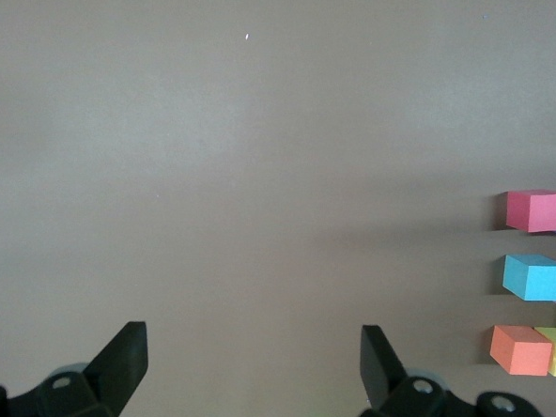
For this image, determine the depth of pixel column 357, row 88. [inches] 23.4 in
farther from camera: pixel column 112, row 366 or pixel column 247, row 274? Pixel column 247, row 274
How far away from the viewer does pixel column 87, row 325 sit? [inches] 26.7 in
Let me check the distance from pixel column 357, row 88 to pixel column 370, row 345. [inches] 20.8 in
